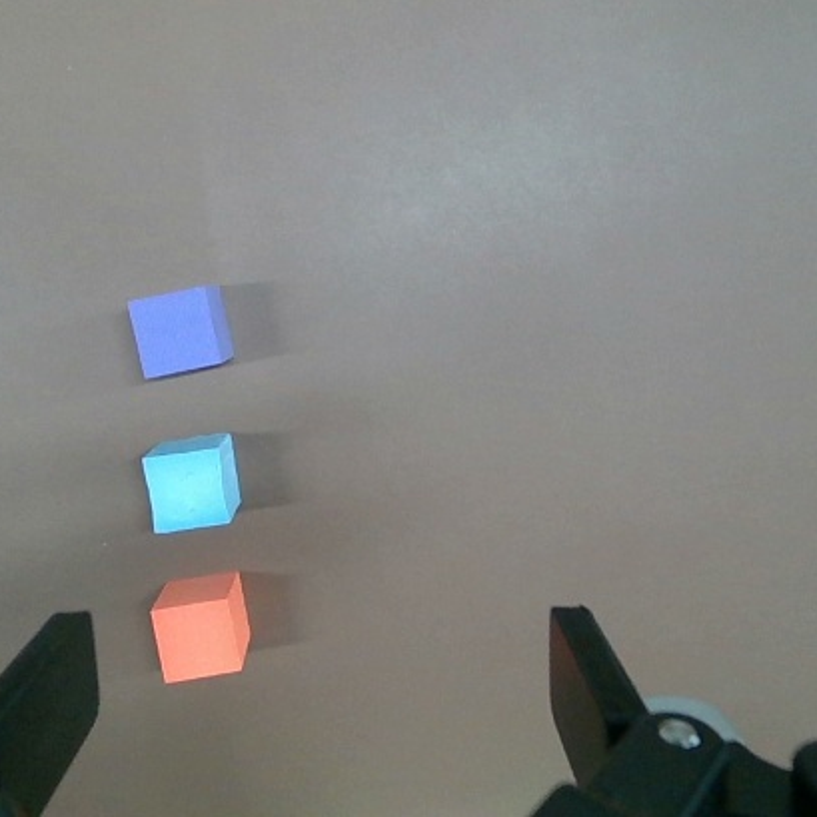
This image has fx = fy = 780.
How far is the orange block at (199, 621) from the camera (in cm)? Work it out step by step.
Actual size ≈ 8.0 cm
Edges: (192, 577), (209, 676)
Size in the image = √((209 − 192)² + (676 − 577)²) = 100 px
Distance from the camera = focal length × actual size ÷ size in the image = 780 × 8.0 ÷ 100 = 62.4 cm
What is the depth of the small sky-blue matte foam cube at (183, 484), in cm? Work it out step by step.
Actual size ≈ 6.9 cm
Edges: (148, 490), (237, 476)
Size in the image = √((237 − 148)² + (490 − 476)²) = 90 px
Distance from the camera = focal length × actual size ÷ size in the image = 780 × 6.9 ÷ 90 = 59.8 cm
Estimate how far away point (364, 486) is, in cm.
65.0
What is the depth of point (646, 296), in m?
0.64
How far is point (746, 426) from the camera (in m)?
0.65
